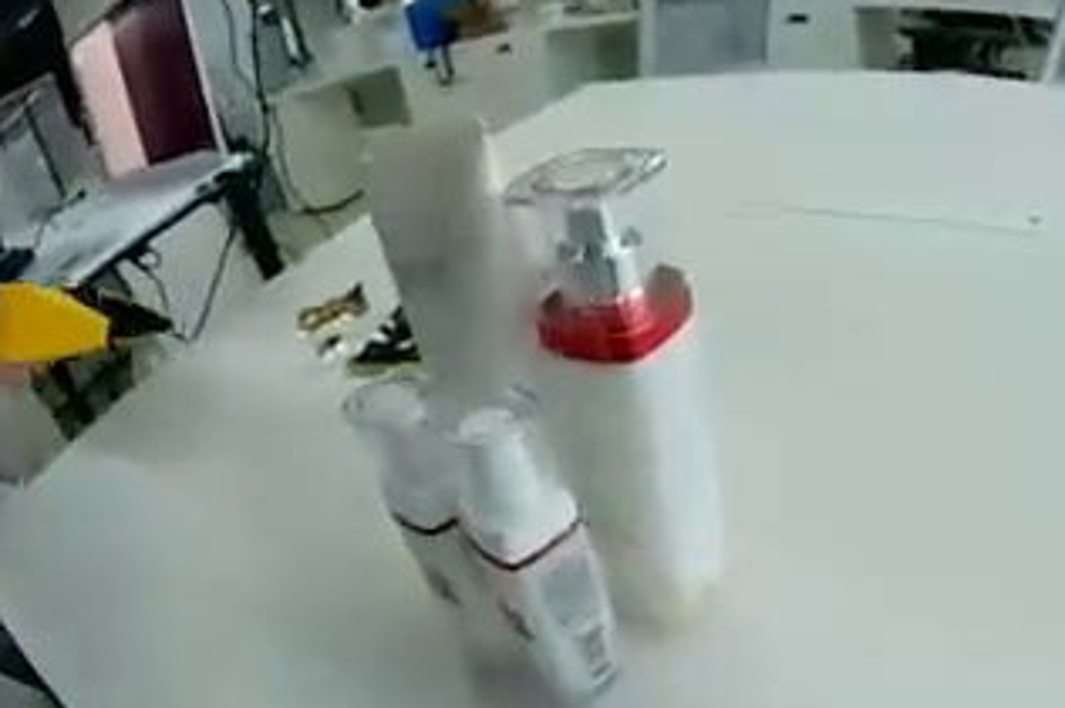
Any idea how wide the small bottle at (520, 517) is? Give it in cm. No need to be exact. 3
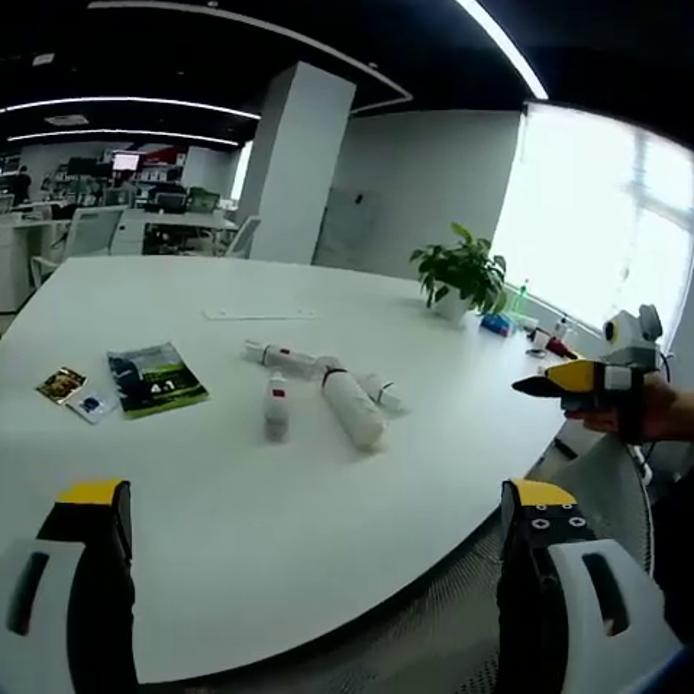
Any idea how wide the larger white bottle at (360, 417) is? Give it in cm. No need to be exact. 5
